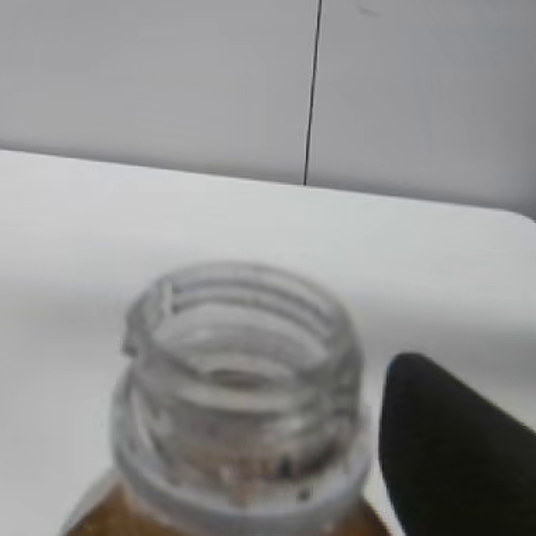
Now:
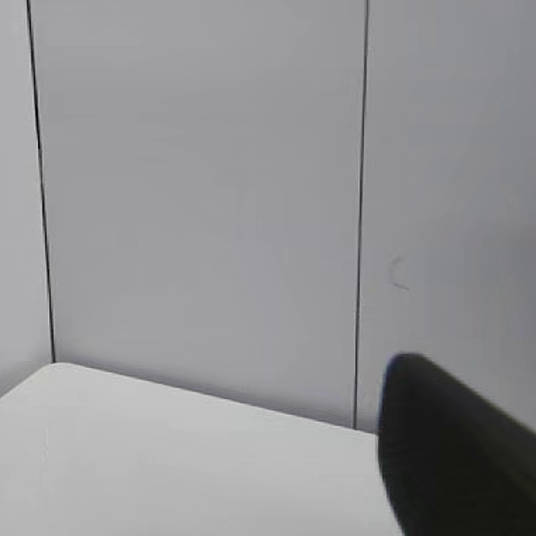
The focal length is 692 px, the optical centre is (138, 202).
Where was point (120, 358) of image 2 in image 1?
[40, 140]
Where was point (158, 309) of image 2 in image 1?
[83, 74]
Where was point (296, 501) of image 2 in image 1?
[252, 243]
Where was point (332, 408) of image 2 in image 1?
[281, 168]
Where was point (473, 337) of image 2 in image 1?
[444, 66]
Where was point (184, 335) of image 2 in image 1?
[114, 102]
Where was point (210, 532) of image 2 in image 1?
[160, 272]
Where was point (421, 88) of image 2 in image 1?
out of view
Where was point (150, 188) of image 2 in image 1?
out of view
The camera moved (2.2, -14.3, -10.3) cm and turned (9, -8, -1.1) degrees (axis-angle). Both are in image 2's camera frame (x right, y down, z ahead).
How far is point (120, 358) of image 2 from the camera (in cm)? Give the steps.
In image 1: (40, 140)
Lens distortion: small
Without the rotation = (40, 140) rotated by (-9, 8, 1.1) degrees = (138, 248)
Disparity in y = 248 − 358 = -110 px
Pixels from centre = 248 − 202 = 46 px
Depth = (focal length × move down − pixels from centre × move ahead) ÷ disparity = (692 × (-14.3) − 46 × (-10.3)) ÷ (-110) = (-9895.6 − (-473.8)) ÷ (-110) = -9421.8 ÷ (-110) = 85.7 cm
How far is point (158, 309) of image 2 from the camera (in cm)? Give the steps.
In image 1: (83, 74)
Lens distortion: small
Without the rotation = (83, 74) rotated by (-9, 8, 1.1) degrees = (181, 184)
Disparity in y = 184 − 309 = -125 px
Pixels from centre = 184 − 202 = -18 px
Depth = (focal length × move down − pixels from centre × move ahead) ÷ disparity = (692 × (-14.3) − (-18) × (-10.3)) ÷ (-125) = (-9895.6 − 185.4) ÷ (-125) = -10081 ÷ (-125) = 80.6 cm
